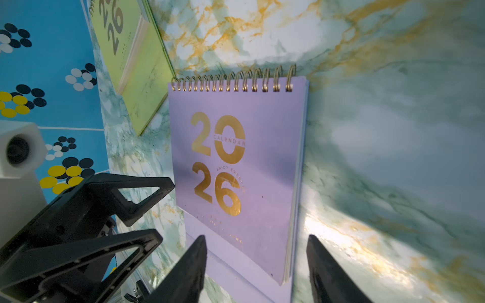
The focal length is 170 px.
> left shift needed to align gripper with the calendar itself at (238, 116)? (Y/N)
Y.
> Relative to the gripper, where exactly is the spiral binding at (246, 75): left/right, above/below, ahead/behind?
5 millimeters to the left, 77 millimeters up, 73 millimeters forward.
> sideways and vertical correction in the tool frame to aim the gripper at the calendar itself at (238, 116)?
11 millimeters to the left, 51 millimeters up.
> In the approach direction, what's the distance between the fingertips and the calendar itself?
Around 63 millimeters.
